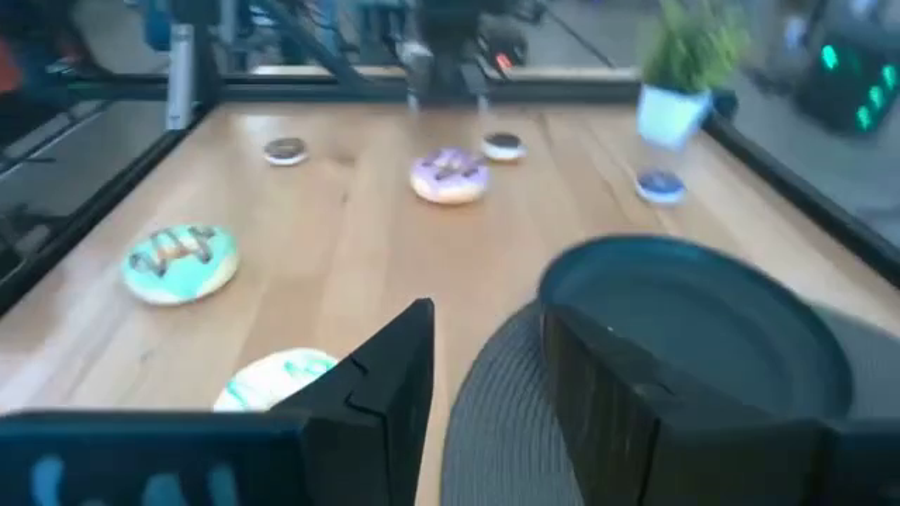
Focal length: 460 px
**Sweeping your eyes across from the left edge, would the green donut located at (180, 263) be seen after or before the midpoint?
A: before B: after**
A: before

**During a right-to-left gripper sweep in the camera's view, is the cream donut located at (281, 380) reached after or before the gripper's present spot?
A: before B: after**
B: after

